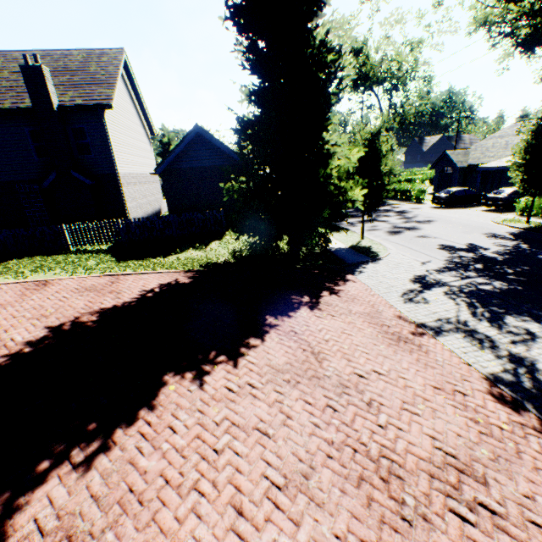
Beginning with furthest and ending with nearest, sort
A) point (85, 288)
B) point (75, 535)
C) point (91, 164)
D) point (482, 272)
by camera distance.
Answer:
point (91, 164) → point (482, 272) → point (85, 288) → point (75, 535)

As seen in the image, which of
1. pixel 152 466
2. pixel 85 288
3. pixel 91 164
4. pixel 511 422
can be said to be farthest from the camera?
pixel 91 164

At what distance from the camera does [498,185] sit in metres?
31.0

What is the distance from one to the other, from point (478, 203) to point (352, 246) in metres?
18.5

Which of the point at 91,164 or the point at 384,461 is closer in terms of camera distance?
the point at 384,461

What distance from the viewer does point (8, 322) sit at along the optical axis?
7215 millimetres

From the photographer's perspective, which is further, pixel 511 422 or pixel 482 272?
pixel 482 272

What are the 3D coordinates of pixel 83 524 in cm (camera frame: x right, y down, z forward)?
(-211, 285, 304)

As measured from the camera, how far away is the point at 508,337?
6.73 metres

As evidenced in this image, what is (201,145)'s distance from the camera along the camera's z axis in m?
16.2

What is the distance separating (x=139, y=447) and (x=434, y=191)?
149 ft

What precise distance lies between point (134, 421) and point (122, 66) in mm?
21535

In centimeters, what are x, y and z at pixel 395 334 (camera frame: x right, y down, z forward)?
(329, 167, 718)

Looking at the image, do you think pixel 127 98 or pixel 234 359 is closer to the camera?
pixel 234 359

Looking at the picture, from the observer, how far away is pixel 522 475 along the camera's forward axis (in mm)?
3783

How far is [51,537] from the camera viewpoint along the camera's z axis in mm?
2932

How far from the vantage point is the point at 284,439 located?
4152 millimetres

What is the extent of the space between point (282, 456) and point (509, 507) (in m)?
2.88

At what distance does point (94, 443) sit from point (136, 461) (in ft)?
2.57

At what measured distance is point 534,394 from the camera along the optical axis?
5.16 metres

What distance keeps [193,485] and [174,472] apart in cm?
33

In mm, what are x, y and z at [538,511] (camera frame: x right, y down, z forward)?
(3326, 2988, 3373)

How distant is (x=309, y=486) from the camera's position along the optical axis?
353 cm
